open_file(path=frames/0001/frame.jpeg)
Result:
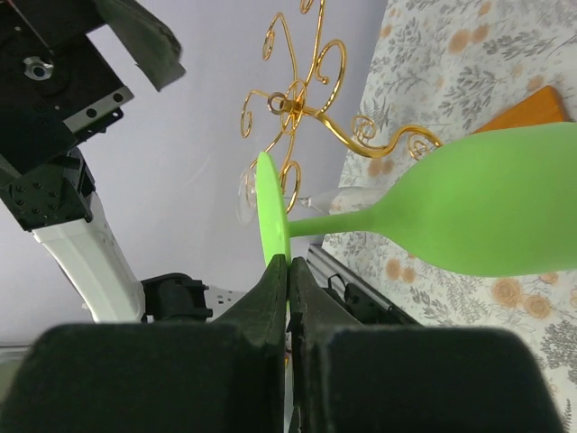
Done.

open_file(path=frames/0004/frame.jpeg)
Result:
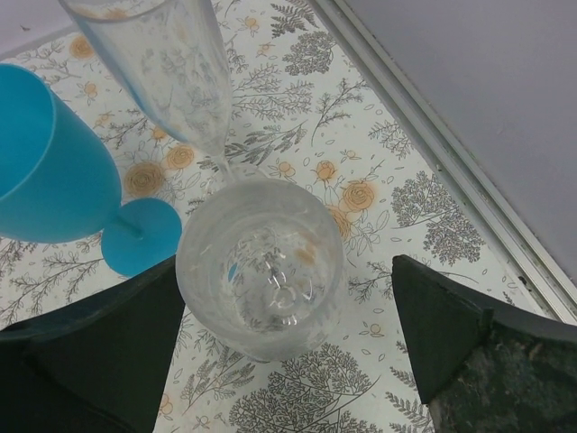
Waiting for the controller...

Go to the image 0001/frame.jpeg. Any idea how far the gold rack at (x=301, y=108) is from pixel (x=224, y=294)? 0.31 m
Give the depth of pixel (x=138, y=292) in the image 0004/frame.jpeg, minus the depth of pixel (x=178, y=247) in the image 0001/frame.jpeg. -0.71 m
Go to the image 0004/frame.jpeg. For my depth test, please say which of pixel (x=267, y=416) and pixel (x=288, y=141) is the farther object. pixel (x=288, y=141)
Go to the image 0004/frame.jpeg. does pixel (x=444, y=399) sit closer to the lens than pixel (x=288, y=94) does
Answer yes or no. yes
